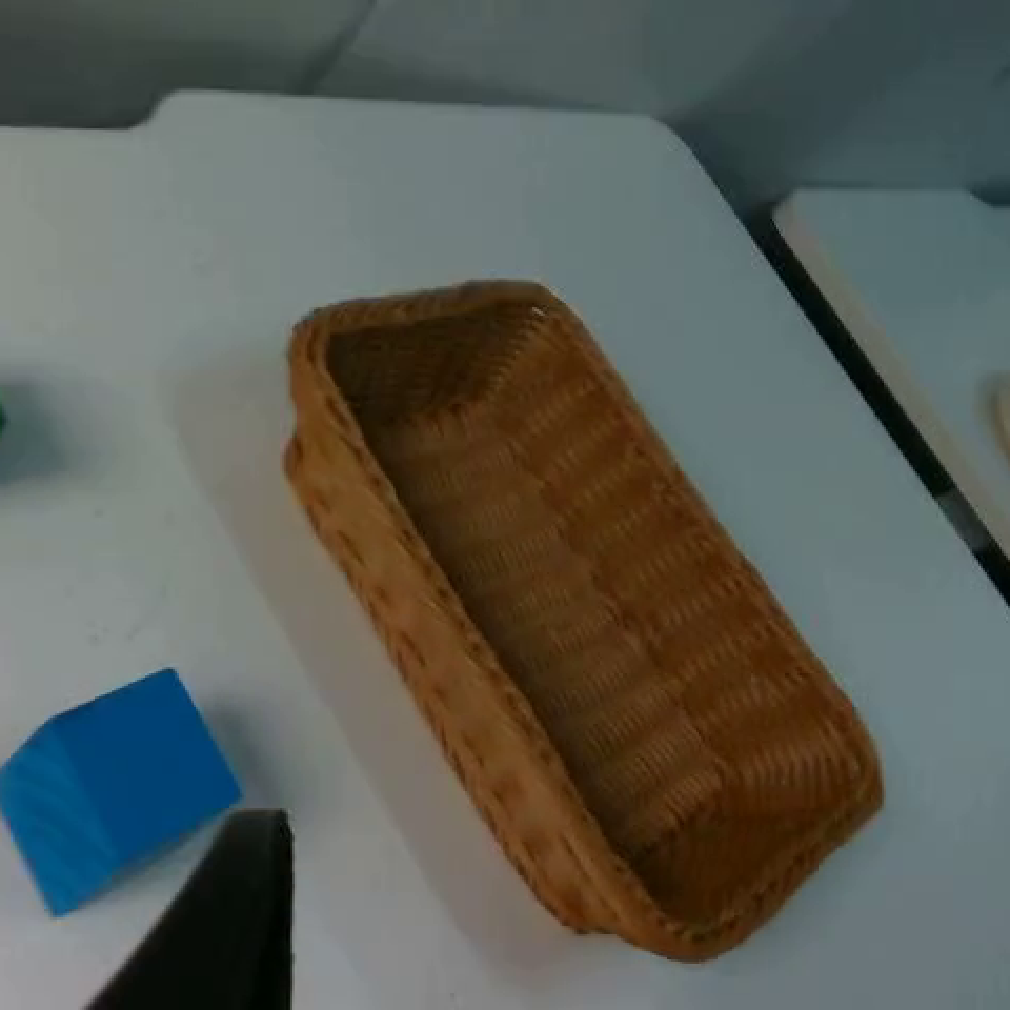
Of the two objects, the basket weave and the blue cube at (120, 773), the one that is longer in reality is the basket weave.
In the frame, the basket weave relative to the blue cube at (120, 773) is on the right.
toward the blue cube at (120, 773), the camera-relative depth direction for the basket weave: closer
